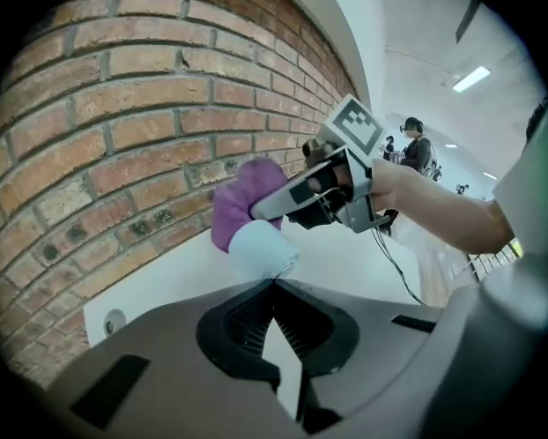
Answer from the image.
For this image, determine the depth of the point at (x=232, y=158). Use cm. No need to be exact.
Answer:
The z-distance from the camera to the point at (x=232, y=158) is 31 cm.
Estimate depth: the point at (x=345, y=283). Use cm. No need to be exact.
Answer:
The range from the camera to the point at (x=345, y=283) is 30 cm.
Can you estimate how far the point at (x=324, y=207) is from the point at (x=221, y=168) in cm? No need to be exact.
Answer:
The 3D distance between the point at (x=221, y=168) and the point at (x=324, y=207) comes to 25 cm.
The point at (x=324, y=207) or the point at (x=233, y=109): which one is nearer the camera?
Answer:
Weighing the point at (x=324, y=207) against the point at (x=233, y=109) for camera distance, the nearer is the point at (x=324, y=207).
Checking: how far is the point at (x=221, y=168) from my camera right now in cm? No need to be exact.
Answer:
From the lens, the point at (x=221, y=168) is about 30 cm away.
The point at (x=147, y=207) — depth in cm? No need to be exact.
Answer:
From the viewpoint of this photo, the point at (x=147, y=207) is 20 cm away.
How far is the point at (x=342, y=192) from me, looking through this camera in cm? No need to be exact.
Answer:
The point at (x=342, y=192) lies at roughly 15 cm from the camera.
dist the point at (x=147, y=207) to the point at (x=232, y=158) in cm? No need to be exact.
Answer:
The segment joining the point at (x=147, y=207) and the point at (x=232, y=158) has a length of 22 cm.
